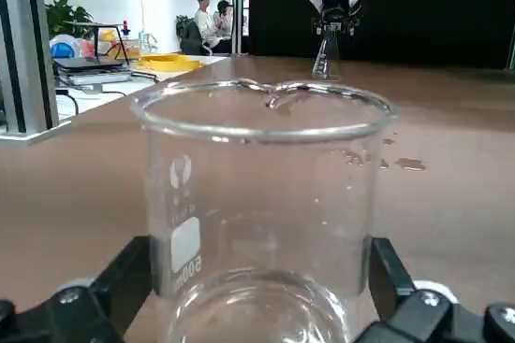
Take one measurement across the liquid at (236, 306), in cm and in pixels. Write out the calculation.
Physical size ≈ 7.5 cm
Endpoints: (178, 306), (342, 306)
Apparent size = 342 − 178 = 164 px
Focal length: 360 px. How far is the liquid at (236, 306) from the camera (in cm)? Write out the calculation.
Distance = focal length × physical size ÷ apparent size = 360 × 7.5 ÷ 164 = 16.5 cm
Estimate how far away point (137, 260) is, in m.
0.12
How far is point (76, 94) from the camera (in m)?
0.68
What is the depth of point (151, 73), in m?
0.99
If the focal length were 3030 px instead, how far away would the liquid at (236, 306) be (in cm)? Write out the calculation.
Distance = focal length × physical size ÷ apparent size = 3030 × 7.5 ÷ 164 = 138.6 cm
